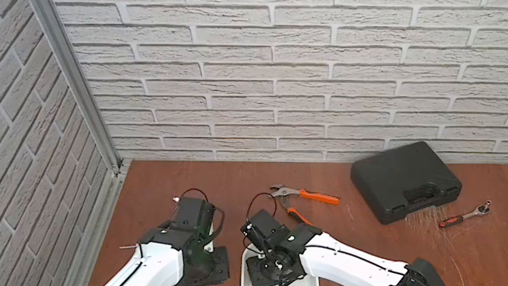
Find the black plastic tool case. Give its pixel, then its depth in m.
(395, 183), 1.127 m
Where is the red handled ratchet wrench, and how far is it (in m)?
(452, 221), 1.100 m
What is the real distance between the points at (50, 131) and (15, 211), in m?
0.21
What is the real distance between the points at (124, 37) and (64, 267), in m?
0.55
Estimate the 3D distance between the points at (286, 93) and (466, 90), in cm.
45.0
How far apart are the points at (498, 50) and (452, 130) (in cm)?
24.2
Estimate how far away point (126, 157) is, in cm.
125.9
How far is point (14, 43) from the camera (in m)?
0.83
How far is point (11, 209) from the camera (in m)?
0.82
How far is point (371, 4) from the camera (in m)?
0.92
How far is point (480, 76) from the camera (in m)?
1.06
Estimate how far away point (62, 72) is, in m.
1.00
